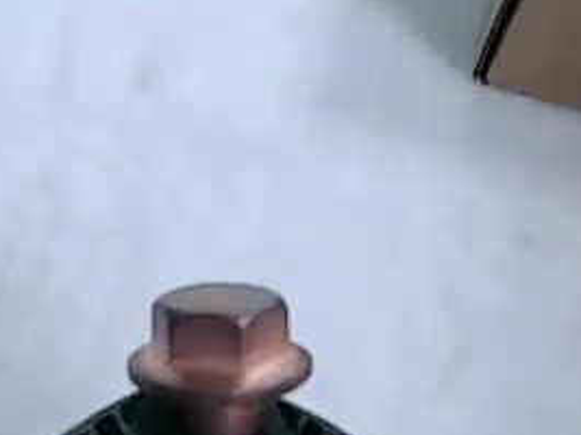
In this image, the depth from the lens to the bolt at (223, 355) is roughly 0.122 metres.
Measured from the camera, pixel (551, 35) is 0.212 metres away.
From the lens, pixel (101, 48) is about 0.228 metres away.
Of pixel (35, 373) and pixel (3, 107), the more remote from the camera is pixel (3, 107).
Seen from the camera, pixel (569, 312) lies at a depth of 0.206 metres.
